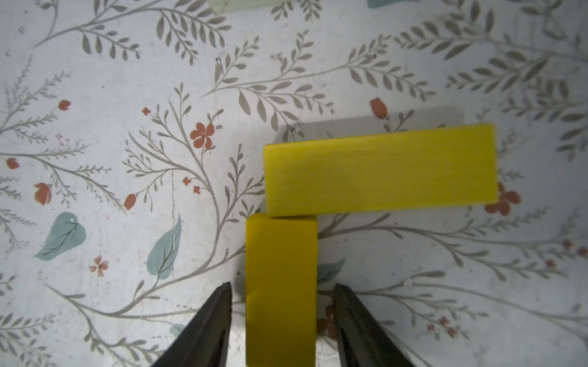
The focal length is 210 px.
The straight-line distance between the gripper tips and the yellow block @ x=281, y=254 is 0.024 meters.
